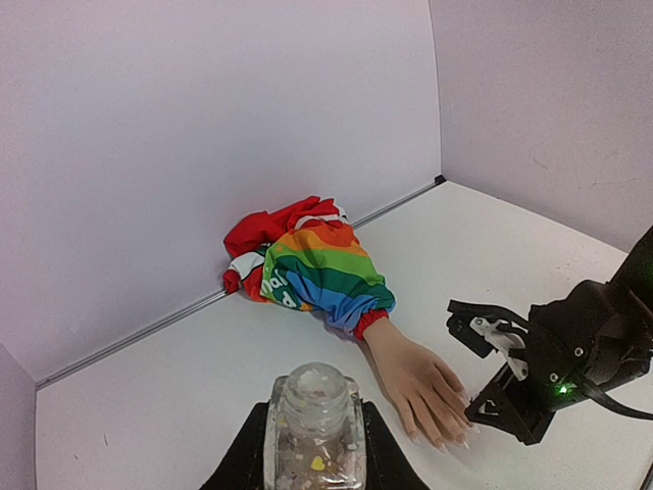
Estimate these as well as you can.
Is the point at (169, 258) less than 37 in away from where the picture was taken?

yes

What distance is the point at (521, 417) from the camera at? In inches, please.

That's 9.1 in.

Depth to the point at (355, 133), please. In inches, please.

Somewhere near 29.2 in.

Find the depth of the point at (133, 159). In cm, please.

Roughly 51.0 cm from the viewpoint.

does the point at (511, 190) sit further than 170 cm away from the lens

no

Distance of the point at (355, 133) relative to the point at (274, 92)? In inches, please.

That's roughly 8.5 in.

